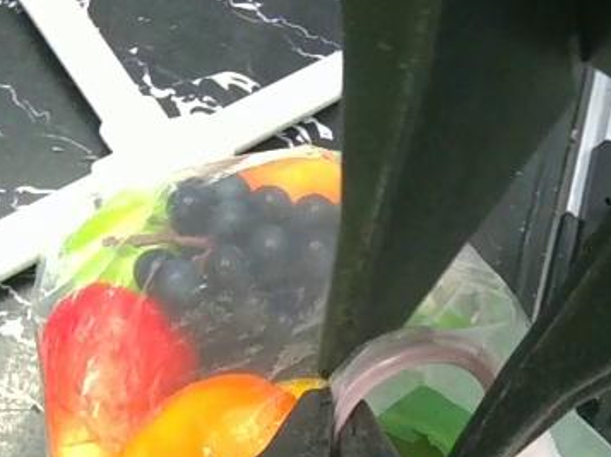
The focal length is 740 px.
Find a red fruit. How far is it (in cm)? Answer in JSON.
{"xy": [120, 358], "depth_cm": 27.0}
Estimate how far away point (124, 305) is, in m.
0.28
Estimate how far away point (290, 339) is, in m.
0.27
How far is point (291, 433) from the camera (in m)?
0.12
